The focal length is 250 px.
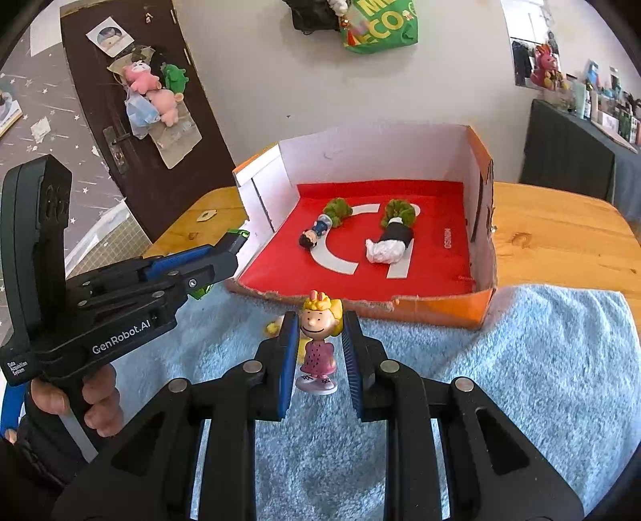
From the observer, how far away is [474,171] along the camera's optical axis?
0.223 m

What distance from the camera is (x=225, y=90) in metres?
1.194

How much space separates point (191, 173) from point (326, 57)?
994mm

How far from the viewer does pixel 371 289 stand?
228 millimetres

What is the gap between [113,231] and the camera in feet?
2.705

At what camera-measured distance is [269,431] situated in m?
0.155

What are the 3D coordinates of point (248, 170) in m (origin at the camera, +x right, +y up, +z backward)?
(-0.090, 0.109, -0.295)

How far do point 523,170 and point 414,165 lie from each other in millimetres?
1181

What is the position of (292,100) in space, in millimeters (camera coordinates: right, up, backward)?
(-142, 842, -1145)

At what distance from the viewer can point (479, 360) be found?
14.1cm

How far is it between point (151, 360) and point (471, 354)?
0.331m

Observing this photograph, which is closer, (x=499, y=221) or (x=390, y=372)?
(x=390, y=372)

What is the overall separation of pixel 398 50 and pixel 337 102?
427mm

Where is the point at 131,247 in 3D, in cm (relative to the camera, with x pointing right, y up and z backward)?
(-88.8, 3.8, -92.7)

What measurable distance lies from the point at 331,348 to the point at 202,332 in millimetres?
198

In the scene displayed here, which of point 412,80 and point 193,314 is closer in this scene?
point 193,314

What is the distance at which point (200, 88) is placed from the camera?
1.185m

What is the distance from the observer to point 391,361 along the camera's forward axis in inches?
3.03

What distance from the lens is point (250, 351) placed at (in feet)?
0.711

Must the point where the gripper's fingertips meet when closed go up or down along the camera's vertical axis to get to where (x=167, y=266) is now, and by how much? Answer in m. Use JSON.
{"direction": "up", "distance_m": 0.029}

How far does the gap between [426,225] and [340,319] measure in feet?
0.695

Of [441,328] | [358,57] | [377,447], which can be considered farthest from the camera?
[358,57]

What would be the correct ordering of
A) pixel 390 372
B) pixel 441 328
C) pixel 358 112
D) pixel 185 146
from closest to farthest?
1. pixel 390 372
2. pixel 441 328
3. pixel 358 112
4. pixel 185 146

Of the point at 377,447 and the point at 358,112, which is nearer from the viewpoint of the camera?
the point at 377,447

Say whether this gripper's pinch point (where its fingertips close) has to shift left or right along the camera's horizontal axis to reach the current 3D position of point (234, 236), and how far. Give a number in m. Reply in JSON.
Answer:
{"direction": "left", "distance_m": 0.062}

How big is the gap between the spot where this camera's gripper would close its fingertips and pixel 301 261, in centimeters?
16.6

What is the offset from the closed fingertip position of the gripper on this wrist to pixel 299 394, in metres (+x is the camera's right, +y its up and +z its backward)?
(-0.016, -0.074, -0.046)
